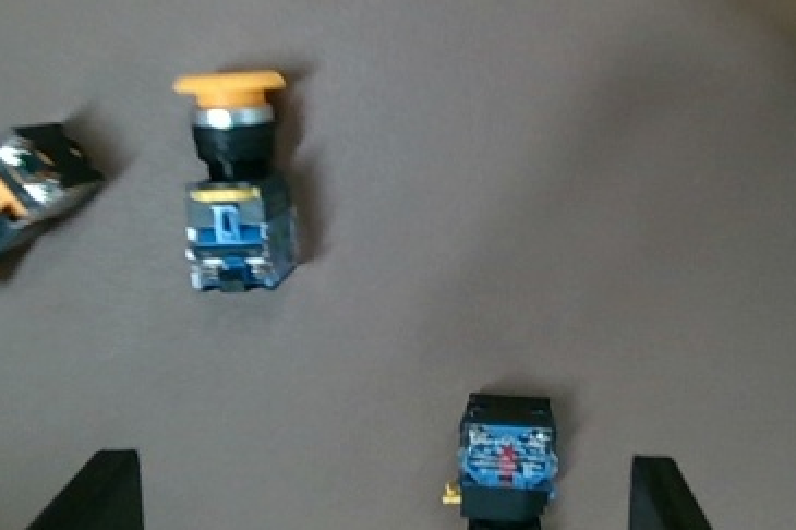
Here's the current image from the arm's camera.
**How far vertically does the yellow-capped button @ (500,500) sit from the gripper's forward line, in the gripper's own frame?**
Looks like 0.079 metres down.

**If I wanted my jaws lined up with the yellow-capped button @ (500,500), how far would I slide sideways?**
For the yellow-capped button @ (500,500): 0.031 metres right.

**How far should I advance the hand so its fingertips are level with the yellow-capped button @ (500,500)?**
I'd say 0.138 metres.

